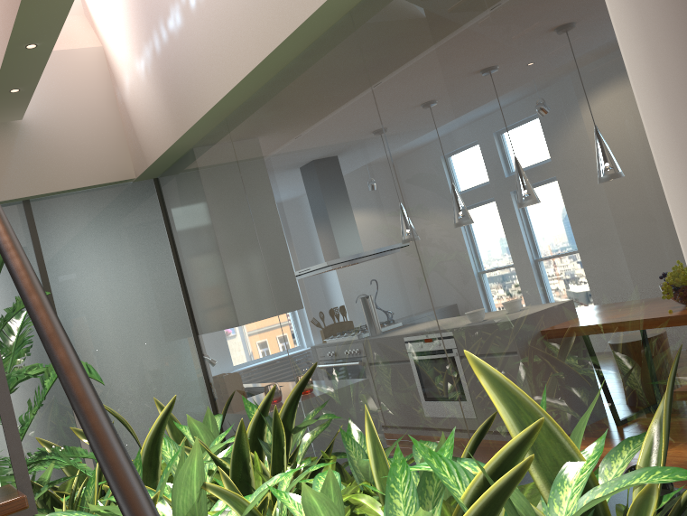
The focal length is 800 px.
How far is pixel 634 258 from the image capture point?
1.98 metres

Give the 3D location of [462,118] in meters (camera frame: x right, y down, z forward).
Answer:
(0.35, -0.41, 2.38)

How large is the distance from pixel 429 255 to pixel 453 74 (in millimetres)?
611

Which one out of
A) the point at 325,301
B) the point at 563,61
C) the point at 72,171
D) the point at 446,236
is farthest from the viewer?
the point at 72,171

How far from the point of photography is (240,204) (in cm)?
383

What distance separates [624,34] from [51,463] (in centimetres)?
317

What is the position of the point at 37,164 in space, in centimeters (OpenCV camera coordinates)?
(-171, -52, 437)

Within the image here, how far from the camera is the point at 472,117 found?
92.2 inches

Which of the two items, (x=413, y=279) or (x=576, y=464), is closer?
(x=576, y=464)

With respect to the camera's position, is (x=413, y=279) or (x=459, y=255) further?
(x=413, y=279)

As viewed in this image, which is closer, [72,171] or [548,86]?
[548,86]

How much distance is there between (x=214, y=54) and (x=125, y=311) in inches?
71.8

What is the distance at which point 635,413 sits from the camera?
208 cm

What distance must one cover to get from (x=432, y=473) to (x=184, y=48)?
2.46 meters

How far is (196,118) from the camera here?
145 inches

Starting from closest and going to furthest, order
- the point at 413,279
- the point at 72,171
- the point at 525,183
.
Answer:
the point at 525,183 < the point at 413,279 < the point at 72,171

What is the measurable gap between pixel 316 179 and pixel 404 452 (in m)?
1.10

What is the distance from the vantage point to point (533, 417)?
66.4 inches

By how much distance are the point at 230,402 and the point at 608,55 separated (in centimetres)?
303

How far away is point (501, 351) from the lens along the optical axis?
2.47 metres

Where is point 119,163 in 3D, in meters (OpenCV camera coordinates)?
(-1.31, -0.55, 4.61)

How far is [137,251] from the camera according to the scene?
4665 millimetres

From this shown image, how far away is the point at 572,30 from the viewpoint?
1976 millimetres
